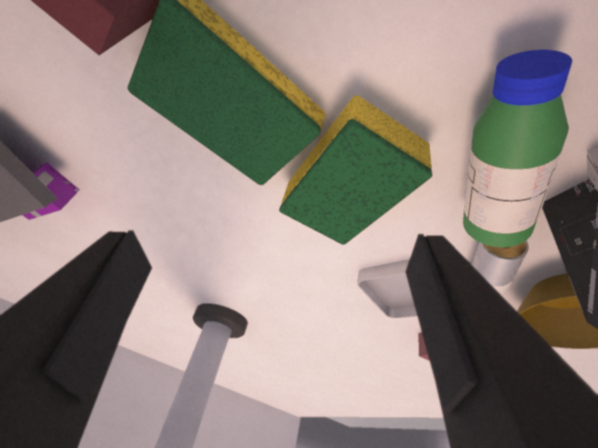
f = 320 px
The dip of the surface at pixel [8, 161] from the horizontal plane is 90 deg.
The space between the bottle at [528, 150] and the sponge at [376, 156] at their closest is 2.2 centimetres.
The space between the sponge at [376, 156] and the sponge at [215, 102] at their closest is 0.7 centimetres.
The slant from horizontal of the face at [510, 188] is 10 deg.
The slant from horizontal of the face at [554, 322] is 56 deg.
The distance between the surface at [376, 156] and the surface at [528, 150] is 7.7 centimetres.
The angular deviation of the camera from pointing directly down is 51 deg.
